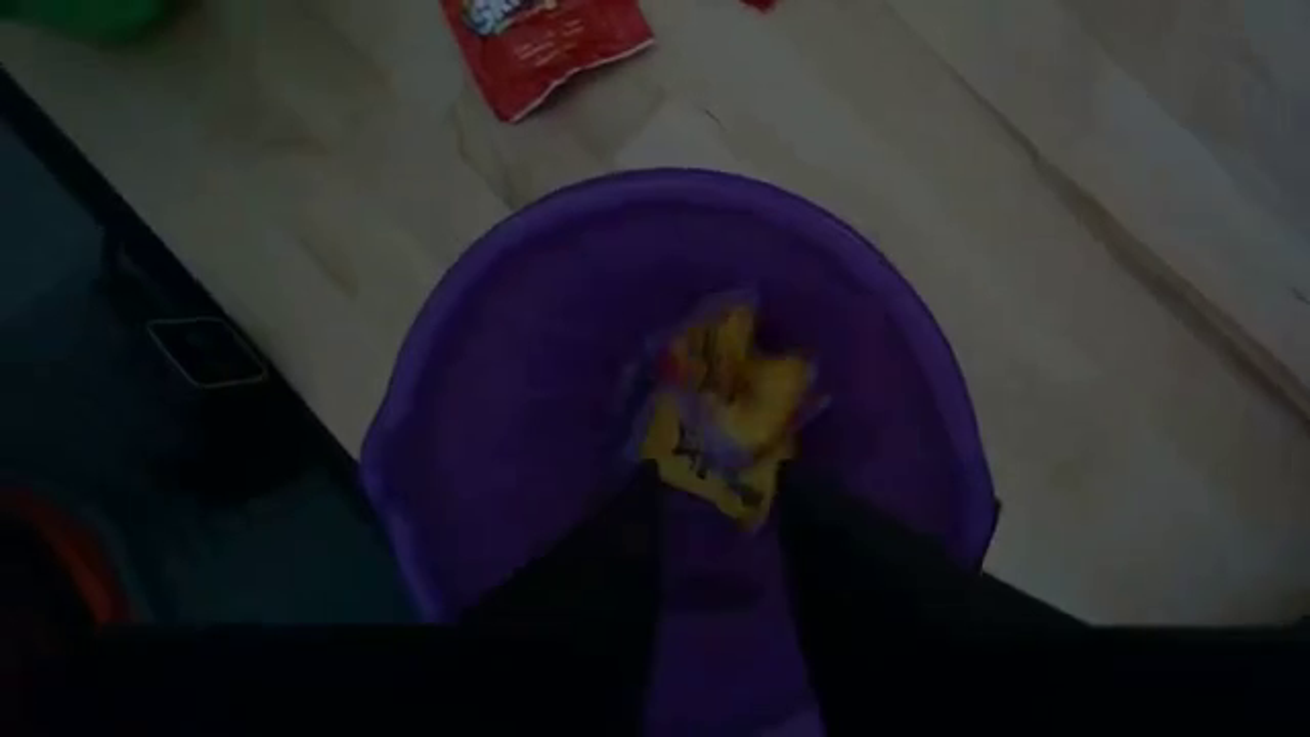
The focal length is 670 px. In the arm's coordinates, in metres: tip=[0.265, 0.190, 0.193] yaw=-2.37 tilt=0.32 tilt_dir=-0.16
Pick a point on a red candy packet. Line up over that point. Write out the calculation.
Red candy packet: pixel (529, 39)
Where the gripper would land: (769, 367)
Gap right in the image ~ -0.110 m
Gap up in the image ~ 0.148 m
Image right, in the arm's axes = (cos(yaw), sin(yaw)) = (cos(-2.37), sin(-2.37)) = (-0.717, -0.697)
Image up, in the arm's axes = (-sin(yaw), cos(yaw)) = (0.697, -0.717)
Move = gap right * image right + gap up * image up = -0.110 * (-0.717, -0.697) + 0.148 * (0.697, -0.717) = (0.182, -0.029) m
New position = tip + move = (0.265, 0.190) + (0.182, -0.029) = (0.447, 0.161) m
Distance to move = sqrt(0.182**2 + (-0.029)**2) = 0.184 m
Already lined up (within 0.02 m)? 0.184 >= 0.02, so no
